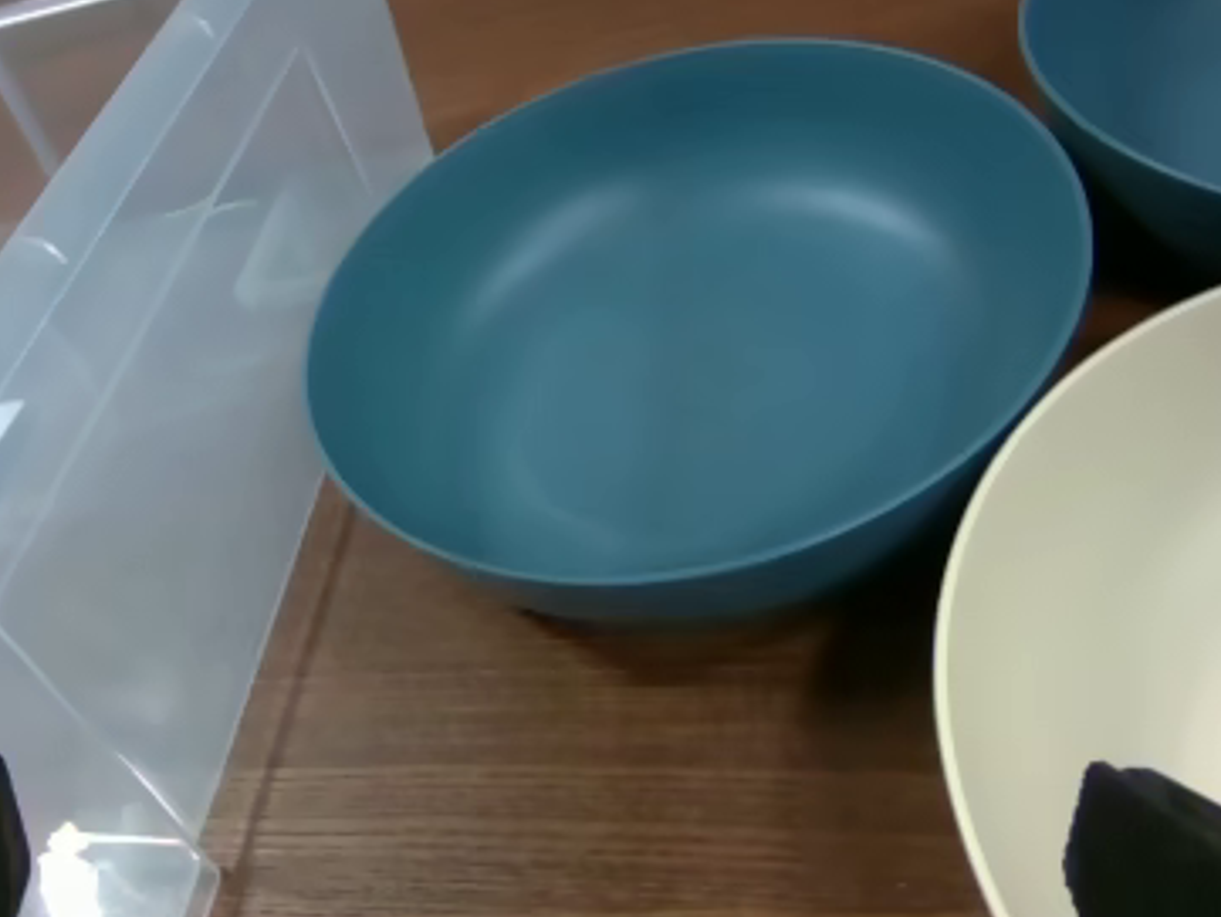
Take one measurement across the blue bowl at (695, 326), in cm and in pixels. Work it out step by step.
True span ~ 19.1 cm
Edges: (316, 432), (1087, 239)
Span in pixels = sqrt((1087 - 316)**2 + (432 - 239)**2) = 795 px
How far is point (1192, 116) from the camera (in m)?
0.33
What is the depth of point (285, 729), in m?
0.28
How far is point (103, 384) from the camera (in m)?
0.23
